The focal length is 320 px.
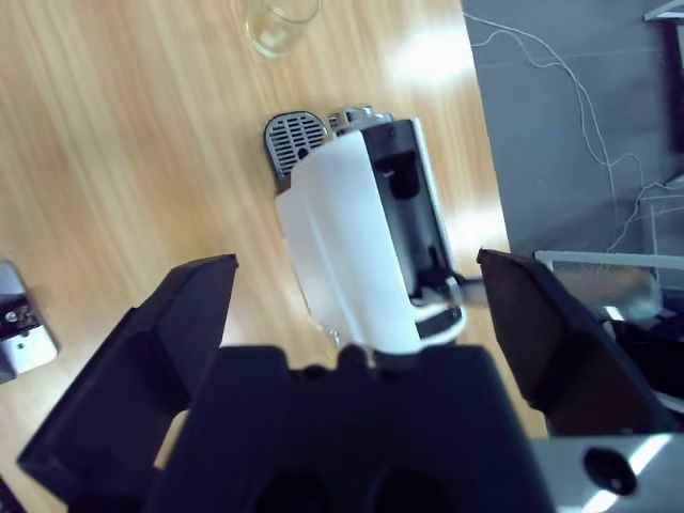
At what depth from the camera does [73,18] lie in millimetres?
311

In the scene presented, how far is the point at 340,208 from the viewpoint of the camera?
0.26 meters

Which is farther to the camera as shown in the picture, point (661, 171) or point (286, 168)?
point (661, 171)

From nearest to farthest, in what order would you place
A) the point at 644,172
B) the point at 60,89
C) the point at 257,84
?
the point at 60,89, the point at 257,84, the point at 644,172

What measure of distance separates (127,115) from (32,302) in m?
0.22

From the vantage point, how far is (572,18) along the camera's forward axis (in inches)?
71.73

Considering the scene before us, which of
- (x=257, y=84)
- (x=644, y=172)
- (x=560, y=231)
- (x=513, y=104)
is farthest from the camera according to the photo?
(x=644, y=172)

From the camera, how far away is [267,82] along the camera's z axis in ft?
1.33

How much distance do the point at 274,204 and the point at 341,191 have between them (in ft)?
0.64

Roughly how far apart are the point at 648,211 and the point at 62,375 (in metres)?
3.35

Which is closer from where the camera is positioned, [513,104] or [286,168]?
[286,168]

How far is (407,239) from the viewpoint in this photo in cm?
25.7

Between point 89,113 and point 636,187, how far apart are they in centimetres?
310.3

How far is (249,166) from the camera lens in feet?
1.33

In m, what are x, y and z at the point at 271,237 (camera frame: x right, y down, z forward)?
(-0.106, -0.046, 0.424)

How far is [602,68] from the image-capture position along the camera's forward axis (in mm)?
1989

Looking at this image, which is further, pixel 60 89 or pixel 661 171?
pixel 661 171

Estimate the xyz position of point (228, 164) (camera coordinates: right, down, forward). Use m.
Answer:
(-0.152, -0.134, 0.392)

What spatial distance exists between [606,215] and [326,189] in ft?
8.44

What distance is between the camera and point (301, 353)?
0.46 metres

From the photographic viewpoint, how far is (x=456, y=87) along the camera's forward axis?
53.9 centimetres

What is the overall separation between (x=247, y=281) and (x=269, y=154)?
0.17 metres

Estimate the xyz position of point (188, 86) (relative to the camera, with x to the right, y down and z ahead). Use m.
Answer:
(-0.189, -0.216, 0.366)
